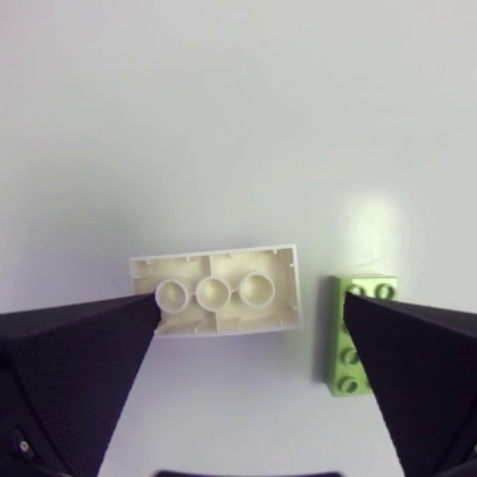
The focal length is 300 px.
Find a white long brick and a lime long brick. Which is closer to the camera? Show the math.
White long brick: pixel (217, 292), depth ≈ 11.1 cm
Lime long brick: pixel (343, 369), depth ≈ 13.2 cm
Depths: 11.1 < 13.2
Closer to the camera: white long brick
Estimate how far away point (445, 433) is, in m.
0.047
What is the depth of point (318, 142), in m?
0.163
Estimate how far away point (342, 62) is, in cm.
16.8
